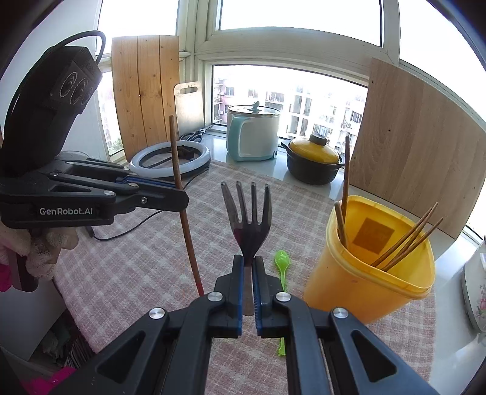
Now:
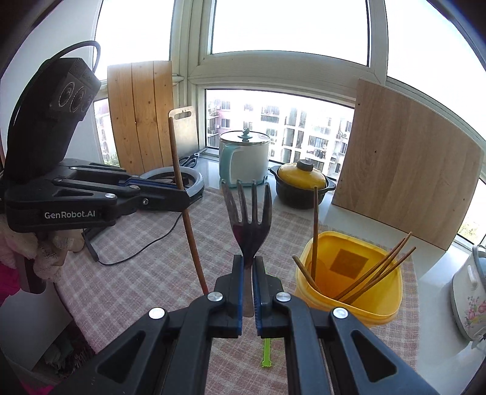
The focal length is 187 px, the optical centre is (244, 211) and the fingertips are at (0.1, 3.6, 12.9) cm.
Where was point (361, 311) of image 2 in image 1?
[400, 281]
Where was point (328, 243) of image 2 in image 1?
[354, 209]
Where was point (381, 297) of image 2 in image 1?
[411, 271]
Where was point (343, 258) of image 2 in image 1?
[368, 229]
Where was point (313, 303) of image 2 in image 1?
[348, 271]
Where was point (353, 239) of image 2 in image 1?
[380, 206]
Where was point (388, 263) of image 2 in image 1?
[416, 236]
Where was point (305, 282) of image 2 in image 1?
[340, 245]
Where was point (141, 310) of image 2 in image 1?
[138, 289]
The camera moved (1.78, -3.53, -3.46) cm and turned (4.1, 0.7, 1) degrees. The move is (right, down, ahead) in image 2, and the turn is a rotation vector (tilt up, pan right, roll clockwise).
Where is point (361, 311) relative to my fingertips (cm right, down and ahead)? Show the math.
In image 1: (400, 281)
Lens distortion: too large to triangulate
Depth ≈ 14.2 cm
Right of the camera ≈ 12.0 cm
Down from the camera ≈ 10.2 cm
From the fingertips = (right, down, depth) - fingertips = (12.0, 10.2, 14.2) - (0.1, 3.6, 12.9) = (11.9, 6.6, 1.3) cm
If I closed now, would that point be between the fingertips? no
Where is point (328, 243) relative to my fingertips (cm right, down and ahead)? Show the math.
In image 1: (354, 209)
Lens distortion: too large to triangulate
Depth ≈ 24.8 cm
Right of the camera ≈ 12.2 cm
Down from the camera ≈ 4.6 cm
From the fingertips = (right, down, depth) - fingertips = (12.2, 4.6, 24.8) - (0.1, 3.6, 12.9) = (12.1, 1.0, 11.9) cm
If I closed now, would that point be between the fingertips? no
